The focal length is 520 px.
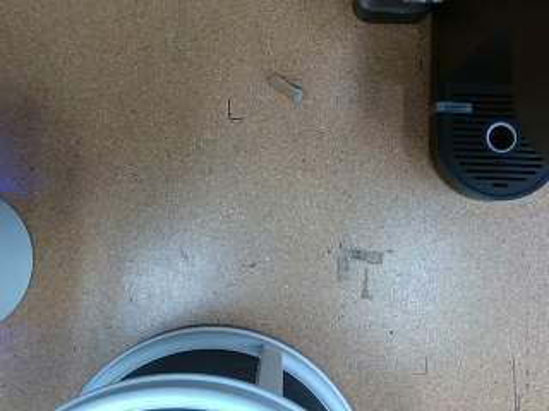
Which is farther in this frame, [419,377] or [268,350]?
[419,377]

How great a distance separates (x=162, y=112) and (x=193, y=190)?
0.085 m

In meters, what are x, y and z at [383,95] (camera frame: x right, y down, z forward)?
(0.100, -0.110, 0.524)

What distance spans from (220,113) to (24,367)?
314 millimetres

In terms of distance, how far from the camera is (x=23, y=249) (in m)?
0.508

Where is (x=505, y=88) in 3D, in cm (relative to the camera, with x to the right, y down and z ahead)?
(20.7, -10.9, 49.3)

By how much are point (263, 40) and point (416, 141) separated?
0.599 ft

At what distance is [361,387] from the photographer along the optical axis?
51.2cm

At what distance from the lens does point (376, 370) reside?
1.681 ft

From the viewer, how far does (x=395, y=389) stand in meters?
0.512

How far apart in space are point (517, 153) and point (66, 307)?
45.5 centimetres

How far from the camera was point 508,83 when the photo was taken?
0.490 meters

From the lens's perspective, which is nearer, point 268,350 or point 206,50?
point 268,350

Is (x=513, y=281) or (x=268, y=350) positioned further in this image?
(x=513, y=281)

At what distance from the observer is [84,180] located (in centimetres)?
52.4

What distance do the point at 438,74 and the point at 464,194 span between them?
0.383ft

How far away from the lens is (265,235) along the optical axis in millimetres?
519

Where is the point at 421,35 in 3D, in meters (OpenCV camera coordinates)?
(0.137, -0.169, 0.526)

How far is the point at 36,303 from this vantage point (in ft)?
1.703

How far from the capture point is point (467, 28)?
41.5 cm

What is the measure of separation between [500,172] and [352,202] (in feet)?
0.454
